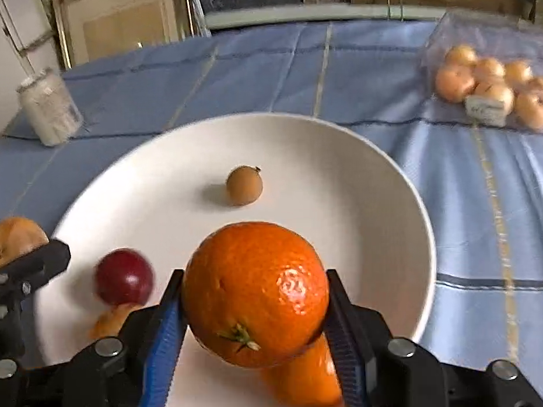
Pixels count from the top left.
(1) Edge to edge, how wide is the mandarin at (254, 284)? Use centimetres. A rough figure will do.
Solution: 4 cm
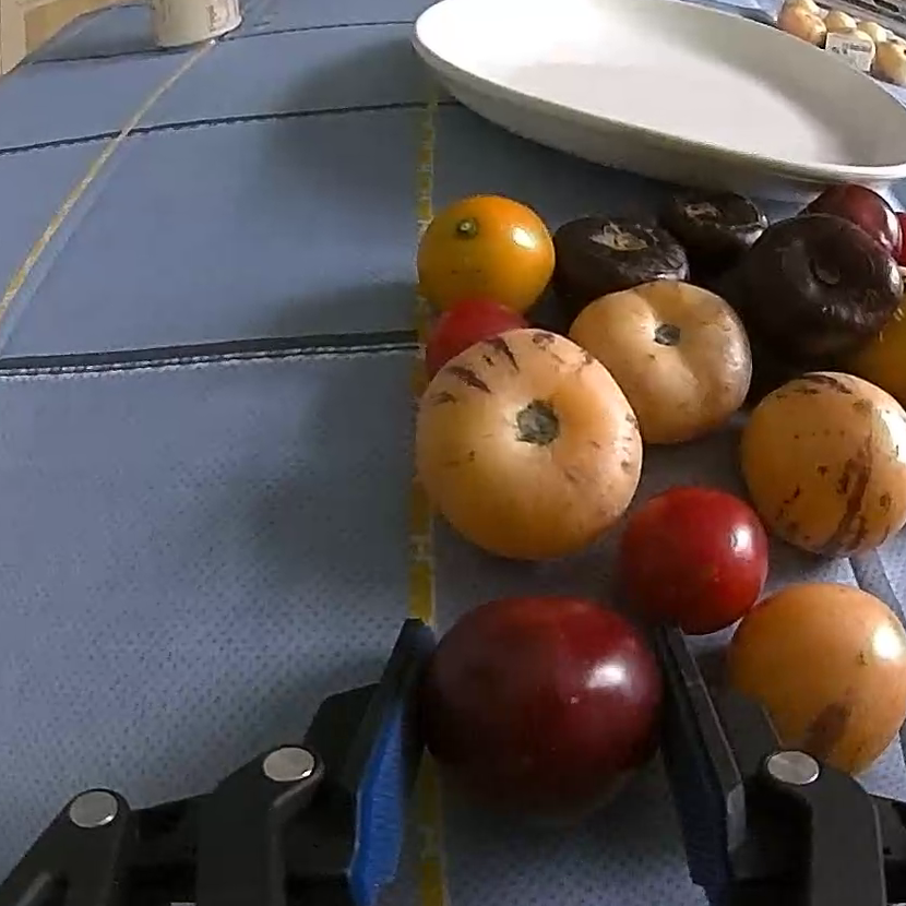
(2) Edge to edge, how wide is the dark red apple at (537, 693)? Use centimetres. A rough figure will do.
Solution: 4 cm
